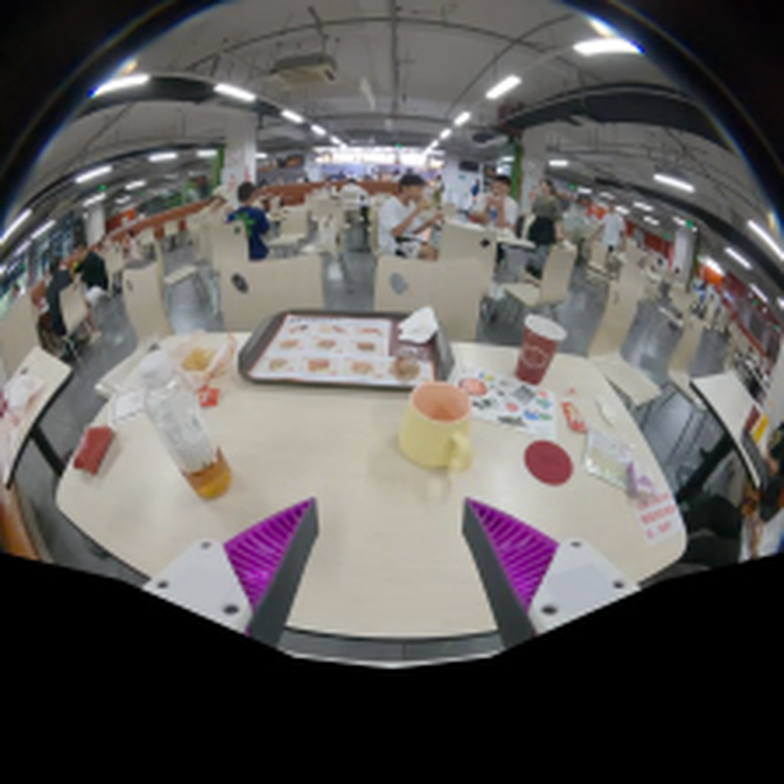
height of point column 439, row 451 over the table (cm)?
Approximately 3.8 centimeters
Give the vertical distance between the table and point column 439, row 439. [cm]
Approximately 6.1 centimeters
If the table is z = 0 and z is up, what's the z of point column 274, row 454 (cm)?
Approximately 0.0 centimeters
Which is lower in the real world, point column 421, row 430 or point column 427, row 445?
Point column 427, row 445
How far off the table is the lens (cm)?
Approximately 35.0 centimeters
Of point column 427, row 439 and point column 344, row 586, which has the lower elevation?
Point column 344, row 586
